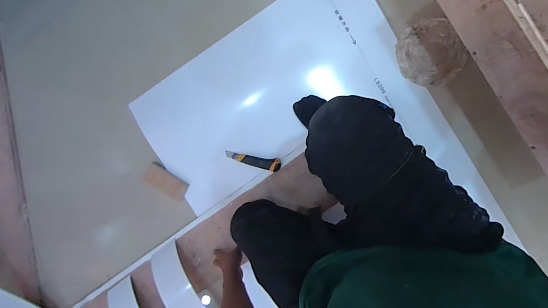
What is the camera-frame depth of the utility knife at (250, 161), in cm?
77.7
